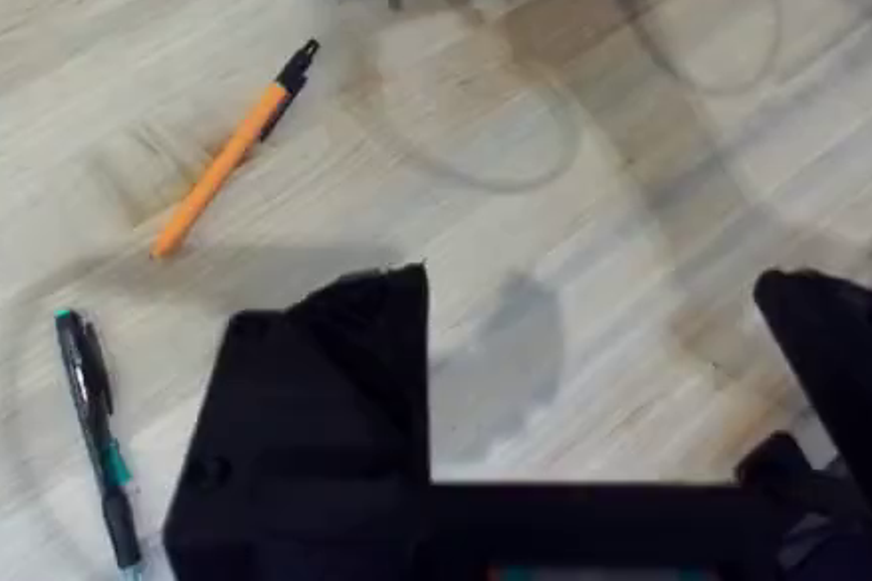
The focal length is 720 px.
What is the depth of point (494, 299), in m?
0.427
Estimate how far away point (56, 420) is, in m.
0.360
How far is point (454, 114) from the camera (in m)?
0.433
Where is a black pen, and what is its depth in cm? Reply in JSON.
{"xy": [74, 333], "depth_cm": 35.8}
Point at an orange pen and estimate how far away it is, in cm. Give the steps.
Position in the image: (261, 120)
Endpoints: (154, 255), (320, 44)
Span in the image = sqrt((320 - 154)^2 + (255 - 44)^2) = 268 px
Actual span: about 14.7 cm
Depth = focal length * actual span / span in the image = 720 * 14.7 / 268 = 39.5 cm
